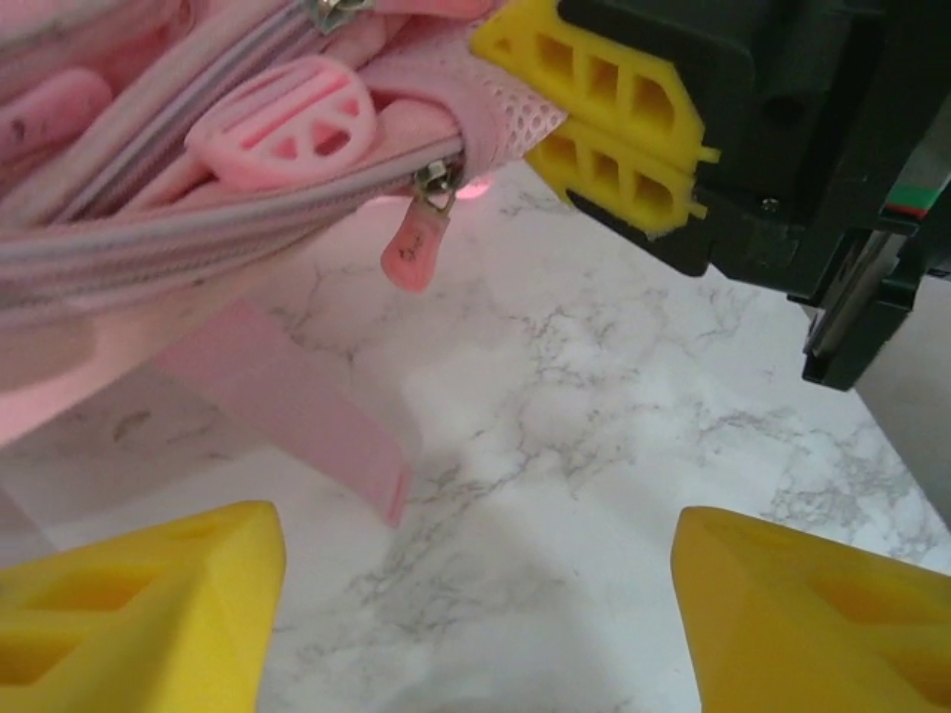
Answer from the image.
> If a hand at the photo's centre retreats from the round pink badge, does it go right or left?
Right
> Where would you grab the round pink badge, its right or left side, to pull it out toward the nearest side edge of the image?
Left
